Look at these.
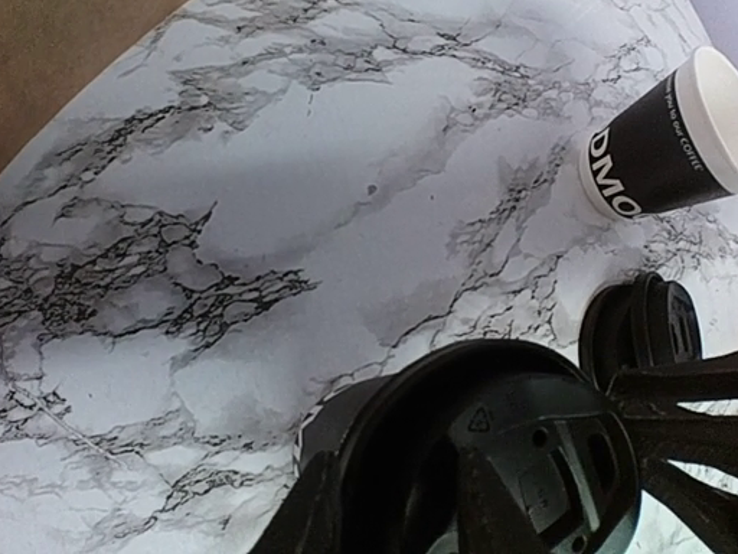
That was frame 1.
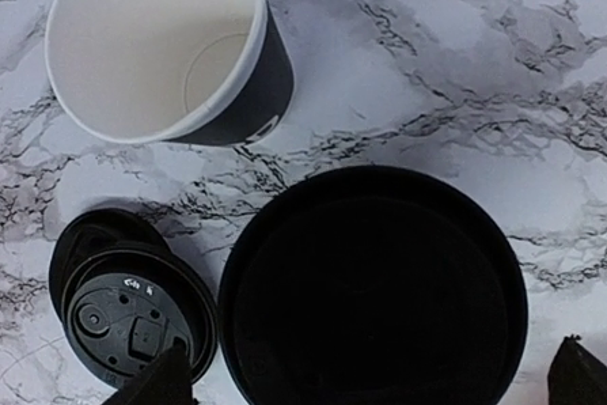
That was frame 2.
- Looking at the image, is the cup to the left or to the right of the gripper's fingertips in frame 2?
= left
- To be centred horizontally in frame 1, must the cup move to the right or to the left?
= left
